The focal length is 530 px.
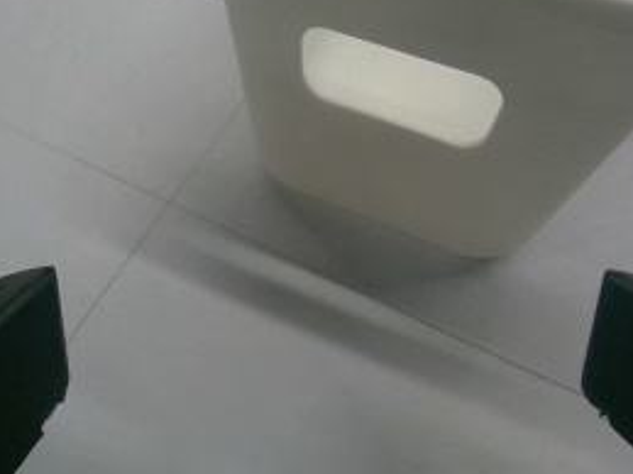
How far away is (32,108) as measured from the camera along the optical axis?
7.46 inches

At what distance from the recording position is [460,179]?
128 millimetres

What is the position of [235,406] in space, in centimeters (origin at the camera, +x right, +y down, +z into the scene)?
(-2.2, 4.7, 14.2)

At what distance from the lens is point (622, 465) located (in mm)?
141

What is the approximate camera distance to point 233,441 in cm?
13.8

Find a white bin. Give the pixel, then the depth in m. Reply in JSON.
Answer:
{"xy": [392, 172], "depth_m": 0.137}

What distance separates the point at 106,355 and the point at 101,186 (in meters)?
0.059

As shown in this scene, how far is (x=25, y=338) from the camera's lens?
73 mm

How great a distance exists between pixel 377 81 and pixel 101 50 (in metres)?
0.108

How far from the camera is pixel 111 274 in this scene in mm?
159

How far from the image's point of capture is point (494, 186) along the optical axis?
126 mm

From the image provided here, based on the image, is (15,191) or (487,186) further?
(15,191)

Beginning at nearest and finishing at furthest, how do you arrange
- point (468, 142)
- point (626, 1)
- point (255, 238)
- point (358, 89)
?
point (626, 1), point (468, 142), point (255, 238), point (358, 89)

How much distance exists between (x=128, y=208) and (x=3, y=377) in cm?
11.0

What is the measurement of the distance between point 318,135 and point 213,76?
0.081 meters

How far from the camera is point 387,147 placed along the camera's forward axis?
129 millimetres

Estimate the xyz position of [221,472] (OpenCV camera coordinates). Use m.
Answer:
(-0.025, 0.062, 0.134)

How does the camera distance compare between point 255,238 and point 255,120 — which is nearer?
point 255,120
